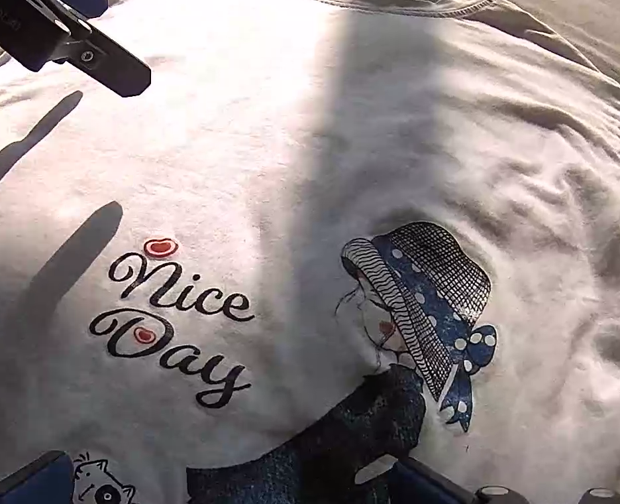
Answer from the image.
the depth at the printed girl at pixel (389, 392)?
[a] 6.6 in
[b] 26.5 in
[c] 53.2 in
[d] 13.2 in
[a]

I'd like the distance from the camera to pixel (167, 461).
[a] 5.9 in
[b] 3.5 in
[a]

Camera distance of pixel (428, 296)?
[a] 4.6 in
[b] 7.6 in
[b]

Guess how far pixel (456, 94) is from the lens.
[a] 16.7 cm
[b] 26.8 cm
[b]

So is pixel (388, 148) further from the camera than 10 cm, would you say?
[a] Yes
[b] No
[a]

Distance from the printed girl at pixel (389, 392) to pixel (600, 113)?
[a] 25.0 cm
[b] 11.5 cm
[a]

